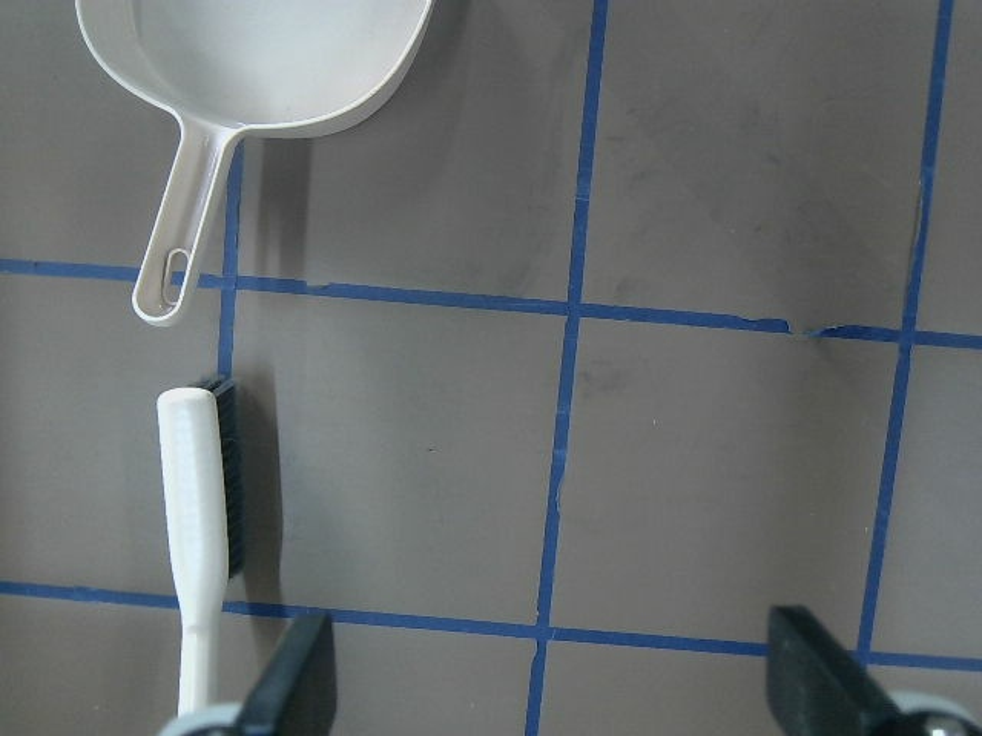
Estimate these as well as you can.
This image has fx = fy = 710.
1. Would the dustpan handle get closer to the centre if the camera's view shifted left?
Yes.
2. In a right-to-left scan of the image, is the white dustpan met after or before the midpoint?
After.
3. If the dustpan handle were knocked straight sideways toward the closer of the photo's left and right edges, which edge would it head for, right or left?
Left.
